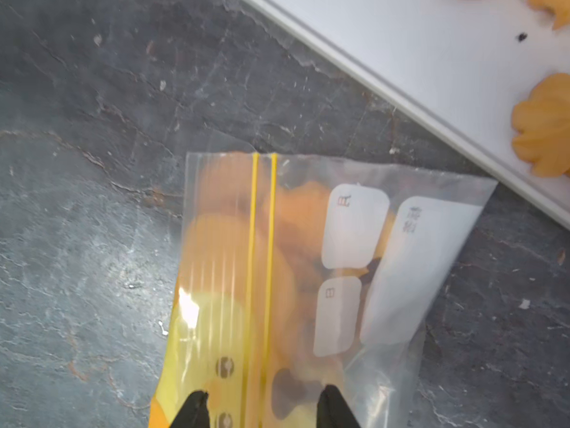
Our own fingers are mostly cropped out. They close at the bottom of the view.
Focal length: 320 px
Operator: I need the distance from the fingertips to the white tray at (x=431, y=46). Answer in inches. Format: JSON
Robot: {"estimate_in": 6.6}
